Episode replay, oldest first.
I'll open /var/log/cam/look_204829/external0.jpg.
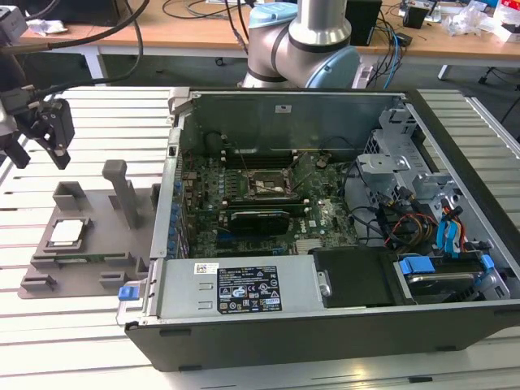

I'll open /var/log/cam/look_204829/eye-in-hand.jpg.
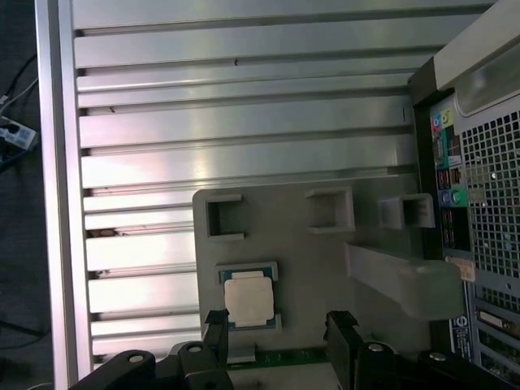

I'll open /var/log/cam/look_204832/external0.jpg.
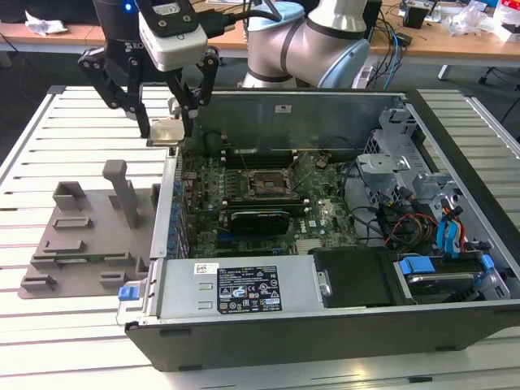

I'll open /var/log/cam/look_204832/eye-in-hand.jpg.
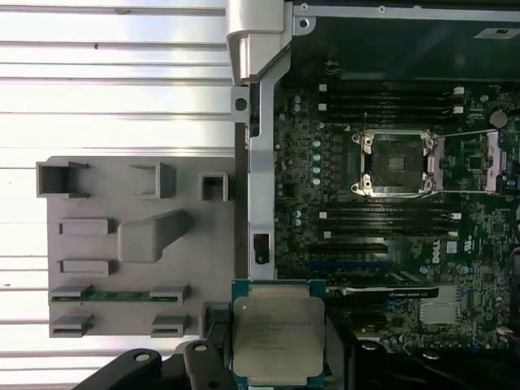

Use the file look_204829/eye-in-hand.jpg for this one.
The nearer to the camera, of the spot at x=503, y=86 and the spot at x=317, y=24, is the spot at x=503, y=86.
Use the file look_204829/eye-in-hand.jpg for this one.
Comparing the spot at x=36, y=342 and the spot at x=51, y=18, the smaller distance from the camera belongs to the spot at x=51, y=18.
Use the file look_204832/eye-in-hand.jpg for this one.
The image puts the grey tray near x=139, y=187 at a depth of 365 millimeters.
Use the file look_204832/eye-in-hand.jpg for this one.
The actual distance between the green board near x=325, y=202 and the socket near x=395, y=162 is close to 91 millimeters.
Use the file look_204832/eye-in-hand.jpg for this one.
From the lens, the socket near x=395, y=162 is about 358 millimeters away.
